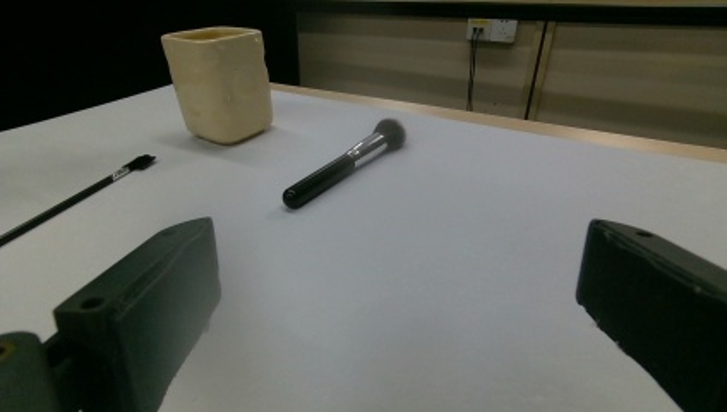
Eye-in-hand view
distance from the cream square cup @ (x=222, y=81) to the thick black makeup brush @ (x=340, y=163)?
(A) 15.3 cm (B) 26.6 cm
A
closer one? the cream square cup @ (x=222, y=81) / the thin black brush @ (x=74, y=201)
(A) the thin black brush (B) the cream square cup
A
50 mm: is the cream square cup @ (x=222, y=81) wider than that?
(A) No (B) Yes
B
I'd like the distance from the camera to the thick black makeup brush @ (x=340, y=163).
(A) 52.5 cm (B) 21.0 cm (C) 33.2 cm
C
